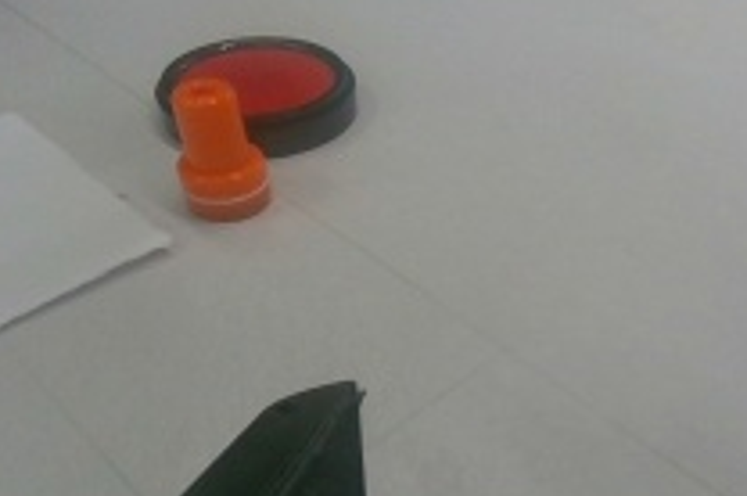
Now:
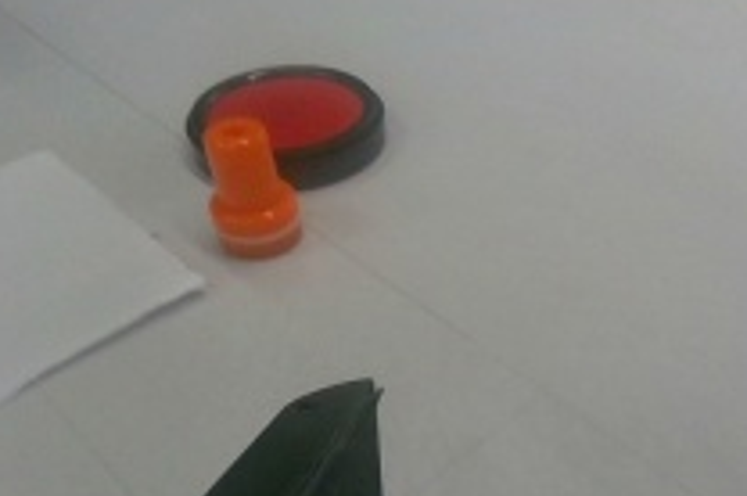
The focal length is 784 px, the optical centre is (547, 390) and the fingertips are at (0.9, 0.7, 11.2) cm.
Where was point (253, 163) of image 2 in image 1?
[223, 129]
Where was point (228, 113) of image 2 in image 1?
[198, 80]
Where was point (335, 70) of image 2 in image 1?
[307, 41]
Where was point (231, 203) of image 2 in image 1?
[200, 166]
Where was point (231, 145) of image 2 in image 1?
[199, 105]
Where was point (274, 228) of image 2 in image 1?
[242, 191]
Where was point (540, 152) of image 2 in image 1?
[512, 127]
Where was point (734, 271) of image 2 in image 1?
[710, 251]
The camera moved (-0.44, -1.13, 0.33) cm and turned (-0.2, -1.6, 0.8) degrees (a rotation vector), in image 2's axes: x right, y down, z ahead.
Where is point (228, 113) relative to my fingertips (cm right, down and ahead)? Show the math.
In image 1: (198, 80)
Lens distortion: small
Corrected for the turn = (198, 80) rotated by (0.2, 1.6, -0.8) degrees = (219, 85)
Disparity in y = 85 - 113 = -28 px
Pixels from centre = 85 - 390 = -305 px
Depth = (focal length · move down - pixels from centre · move ahead) / disparity = (784 · (-1.13) - (-305) · 0.33) / (-28) = (-885.92 - (-100.65)) / (-28) = -785.27 / (-28) = 28.0 cm
Right of the camera ≈ -11.5 cm
Down from the camera ≈ -10.0 cm
From the fingertips = (right, down, depth) - fingertips = (-11.5, -10.0, 28.0) - (0.9, 0.7, 11.2) = (-12.4, -10.7, 16.8) cm
Between the fingers? no
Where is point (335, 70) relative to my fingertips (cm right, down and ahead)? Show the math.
In image 1: (307, 41)
Lens distortion: small
Corrected for the turn = (307, 41) rotated by (0.2, 1.6, -0.8) degrees = (326, 44)
Disparity in y = 44 - 70 = -26 px
Pixels from centre = 44 - 390 = -346 px
Depth = (focal length · move down - pixels from centre · move ahead) / disparity = (784 · (-1.13) - (-346) · 0.33) / (-26) = (-885.92 - (-114.18)) / (-26) = -771.74 / (-26) = 29.7 cm
Right of the camera = (x - centre x) · depth / focal length = (335 - 547) · 29.7 / 784 = -8.0 cm
Down from the camera = (y - centre y) · depth / focal length = (70 - 390) · 29.7 / 784 = -12.1 cm
From the fingertips = (right, down, depth) - fingertips = (-8.0, -12.1, 29.7) - (0.9, 0.7, 11.2) = (-8.9, -12.8, 18.5) cm
Between the fingers? no
